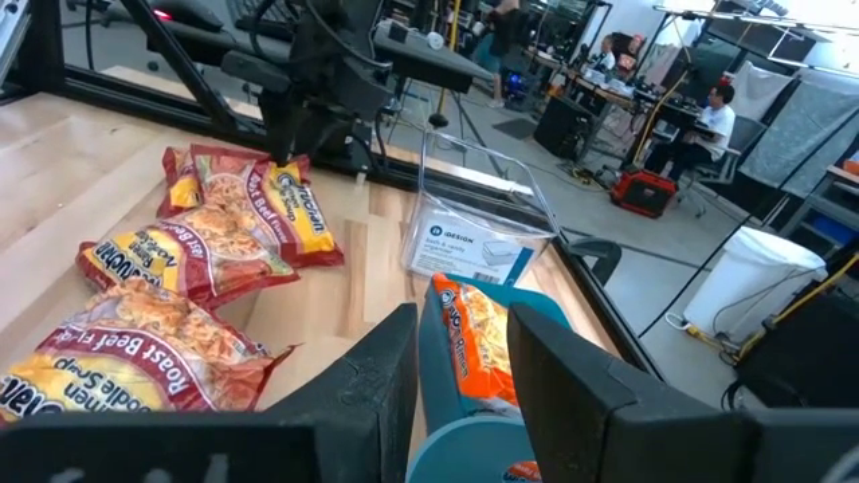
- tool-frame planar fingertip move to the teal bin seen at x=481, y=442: right by 0.013 m and down by 0.092 m
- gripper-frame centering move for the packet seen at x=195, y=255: left by 0.174 m and down by 0.059 m
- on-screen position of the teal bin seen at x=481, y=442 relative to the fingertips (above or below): below
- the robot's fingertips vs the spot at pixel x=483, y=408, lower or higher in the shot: higher
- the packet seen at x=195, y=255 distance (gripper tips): 0.261 m
